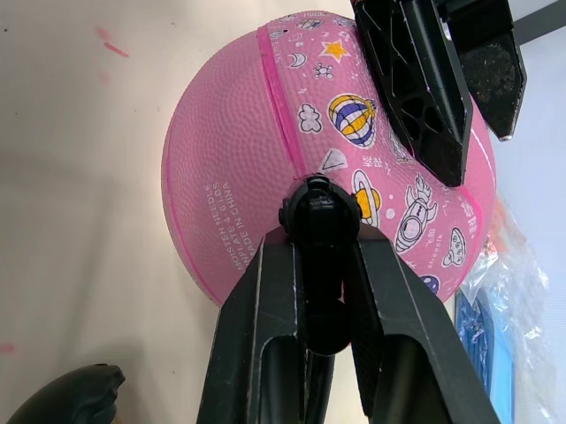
Between the spot at (169,183) and the spot at (434,226), what's the distance, in meters? Reply in plain English. -> roughly 0.105 meters
distance the spot at (154,327) and the spot at (260,98)
Measure in meters. Reply in plain English. -> That's roughly 0.163 meters.
How far is the spot at (233,136) away from the spot at (470,252), in meters? Reply in plain English. -> roughly 0.099 meters
How far away does the spot at (470,252) sit from the point where this was shot, in meters? Reply in plain English. -> Looks like 0.132 meters.
